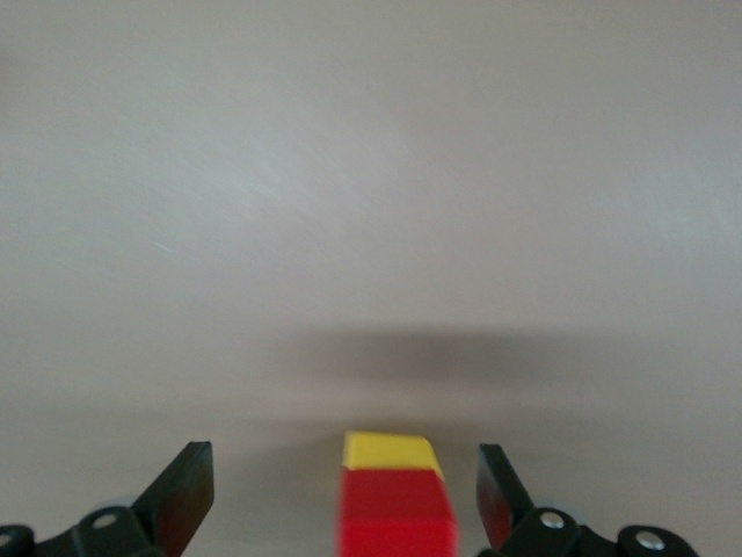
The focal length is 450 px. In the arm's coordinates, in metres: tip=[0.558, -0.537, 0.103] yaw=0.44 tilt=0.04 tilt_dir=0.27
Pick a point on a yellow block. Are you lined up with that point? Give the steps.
Yellow block: pixel (392, 451)
Going straight down, the gripper lands at: (351, 369)
Error right in the image ≈ 0.023 m
Error up in the image ≈ -0.041 m
Image right, in the arm's axes = (cos(yaw), sin(yaw)) = (cos(0.44), sin(0.44)) = (0.905, 0.426)
Image up, in the arm's axes = (-sin(yaw), cos(yaw)) = (-0.426, 0.905)
Move = error right × image right + error up × image up = 0.023 × (0.905, 0.426) + (-0.041) × (-0.426, 0.905) = (0.038, -0.027) m
New position = tip + move = (0.558, -0.537) + (0.038, -0.027) = (0.596, -0.564) m
Distance to move = √(0.038² + (-0.027)²) = 0.047 m
Lined up (within 0.02 m)? 0.047 ≥ 0.02, so no
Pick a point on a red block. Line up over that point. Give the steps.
Red block: pixel (397, 516)
Going straight down, the gripper lands at: (351, 369)
Error right in the image ≈ 0.020 m
Error up in the image ≈ -0.036 m
Image right, in the arm's axes = (cos(yaw), sin(yaw)) = (cos(0.44), sin(0.44)) = (0.905, 0.426)
Image up, in the arm's axes = (-sin(yaw), cos(yaw)) = (-0.426, 0.905)
Move = error right × image right + error up × image up = 0.020 × (0.905, 0.426) + (-0.036) × (-0.426, 0.905) = (0.033, -0.024) m
New position = tip + move = (0.558, -0.537) + (0.033, -0.024) = (0.591, -0.561) m
Distance to move = √(0.033² + (-0.024)²) = 0.041 m
Lined up already (within 0.02 m)? 0.041 ≥ 0.02, so no
